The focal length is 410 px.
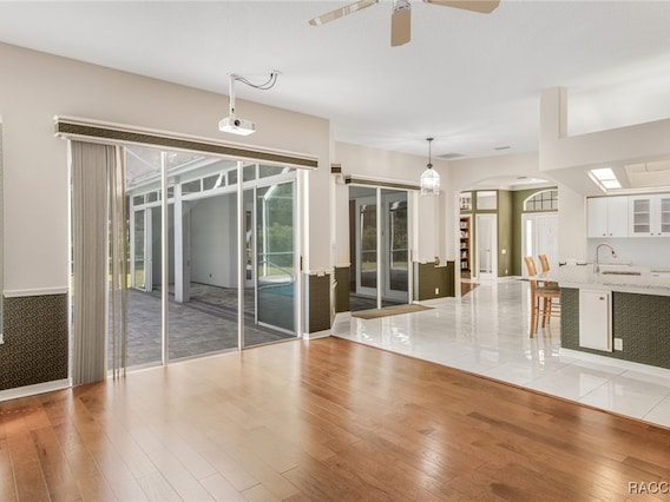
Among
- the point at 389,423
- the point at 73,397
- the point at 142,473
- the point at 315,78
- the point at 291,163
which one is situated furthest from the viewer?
the point at 291,163

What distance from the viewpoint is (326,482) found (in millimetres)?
2370

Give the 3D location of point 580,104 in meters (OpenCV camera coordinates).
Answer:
(3.19, -1.90, 5.34)

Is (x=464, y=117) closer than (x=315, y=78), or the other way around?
(x=315, y=78)

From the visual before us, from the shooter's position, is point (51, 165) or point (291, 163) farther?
point (291, 163)

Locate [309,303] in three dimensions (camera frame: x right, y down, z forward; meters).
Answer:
(-0.36, 0.74, 5.86)

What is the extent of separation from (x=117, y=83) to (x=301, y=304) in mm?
3450

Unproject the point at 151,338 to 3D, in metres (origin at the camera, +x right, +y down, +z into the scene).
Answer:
(-2.17, 1.04, 4.92)

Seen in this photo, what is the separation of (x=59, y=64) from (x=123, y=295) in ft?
7.45

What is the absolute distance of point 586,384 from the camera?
388cm

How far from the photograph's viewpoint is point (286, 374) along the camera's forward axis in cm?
429

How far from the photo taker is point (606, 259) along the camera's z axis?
8.03m

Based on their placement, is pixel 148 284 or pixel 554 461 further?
pixel 148 284

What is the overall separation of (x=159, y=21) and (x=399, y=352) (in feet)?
13.6

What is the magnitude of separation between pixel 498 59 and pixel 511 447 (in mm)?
3429

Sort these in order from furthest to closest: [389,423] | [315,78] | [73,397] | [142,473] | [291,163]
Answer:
[291,163] → [315,78] → [73,397] → [389,423] → [142,473]

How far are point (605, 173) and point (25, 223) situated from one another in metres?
6.53

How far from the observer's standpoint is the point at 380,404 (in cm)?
348

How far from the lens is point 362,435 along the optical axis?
2.92 meters

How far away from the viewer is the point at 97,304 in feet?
13.4

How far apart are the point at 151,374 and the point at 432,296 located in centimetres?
613

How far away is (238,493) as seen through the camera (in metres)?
2.28

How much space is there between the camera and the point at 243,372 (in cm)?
434
